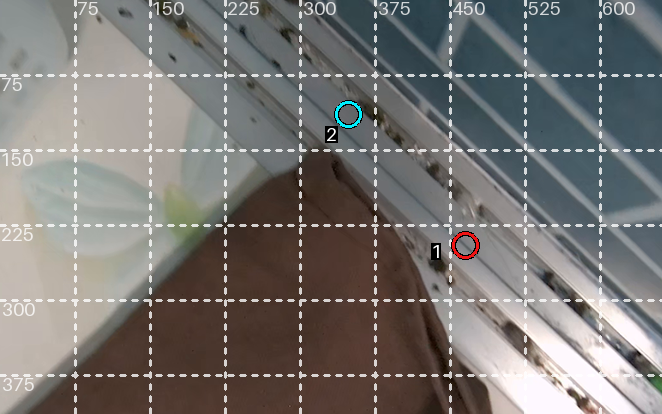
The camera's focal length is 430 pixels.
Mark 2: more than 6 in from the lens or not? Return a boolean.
True

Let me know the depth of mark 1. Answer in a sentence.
The distance between the lens and mark 1 is 8 in.

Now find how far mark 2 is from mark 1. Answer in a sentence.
The 3D distance between mark 1 and mark 2 comes to 4 in.

